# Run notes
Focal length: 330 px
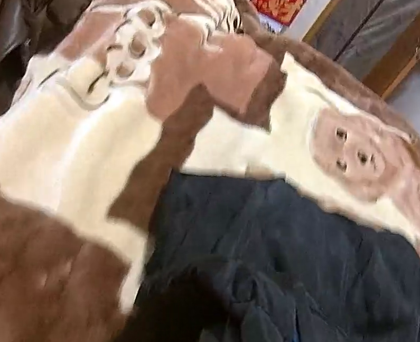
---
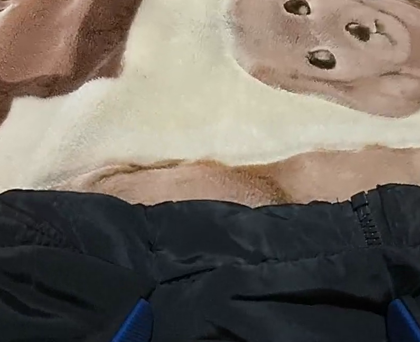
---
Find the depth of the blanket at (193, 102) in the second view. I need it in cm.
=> About 26.1 cm.
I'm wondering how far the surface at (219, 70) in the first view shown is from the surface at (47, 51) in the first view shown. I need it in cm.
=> I'd say 35.6 cm.
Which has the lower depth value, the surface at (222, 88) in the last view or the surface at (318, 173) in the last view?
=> Closer: the surface at (318, 173) in the last view
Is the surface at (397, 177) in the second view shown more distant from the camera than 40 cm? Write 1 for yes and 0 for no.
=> 0
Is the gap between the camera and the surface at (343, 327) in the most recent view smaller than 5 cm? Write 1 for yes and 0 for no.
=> 0
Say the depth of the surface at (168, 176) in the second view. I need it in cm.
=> 20.8 cm from the camera.
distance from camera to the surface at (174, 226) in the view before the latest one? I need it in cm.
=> I'd say 34.7 cm.
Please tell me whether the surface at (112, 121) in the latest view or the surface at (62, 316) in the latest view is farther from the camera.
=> The more distant is the surface at (112, 121) in the latest view.
